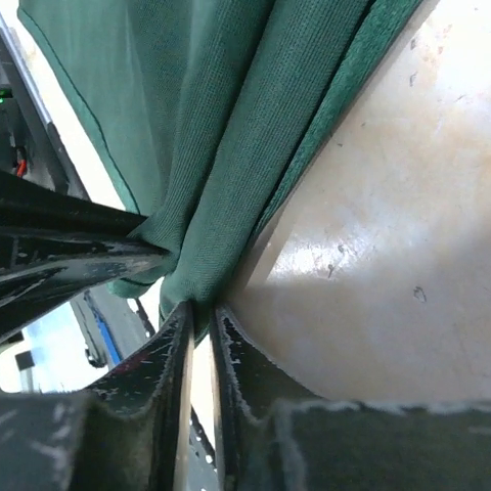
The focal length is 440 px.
### Are my fingertips within 20 cm of the cloth near (212,84)?
Yes.

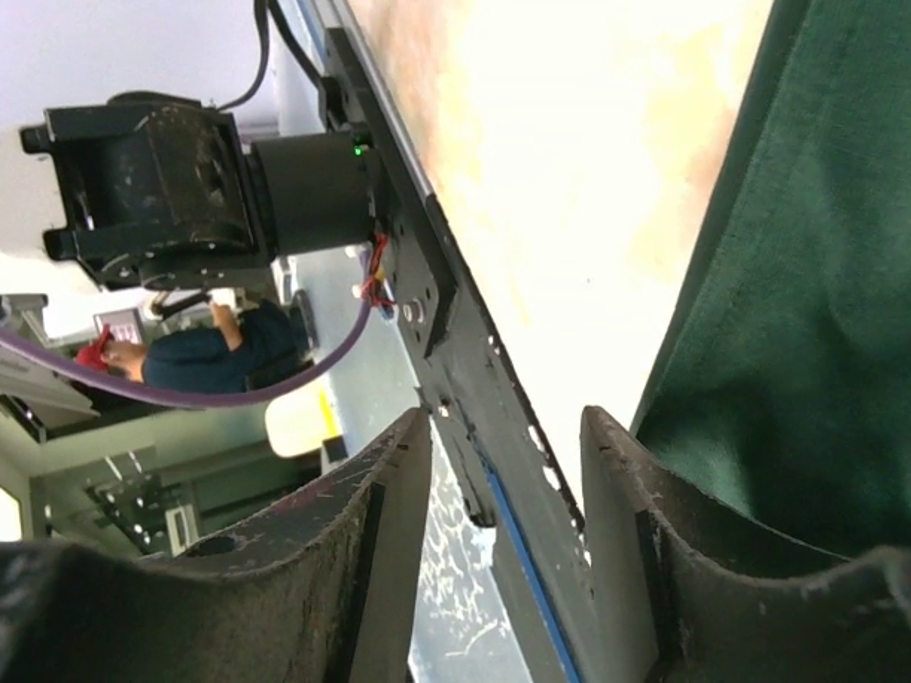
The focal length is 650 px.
### Are my fingertips within 4 cm of the cloth near (901,386)?
No.

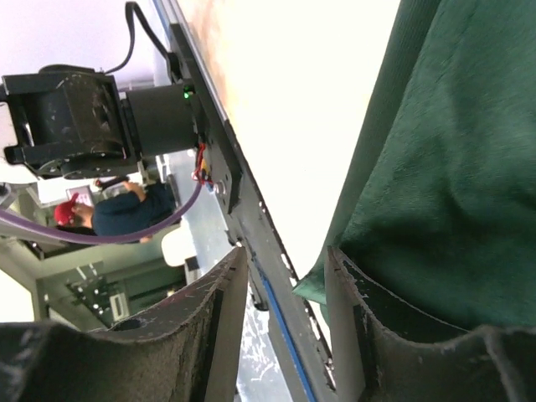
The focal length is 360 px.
### Are my fingertips within 16 cm of the cloth near (496,229)?
Yes.

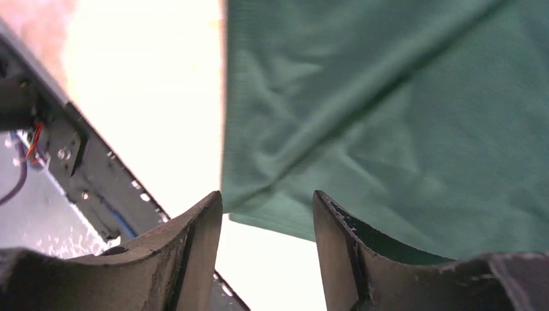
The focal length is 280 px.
### Are my fingertips within 20 cm of the cloth near (388,91)?
Yes.

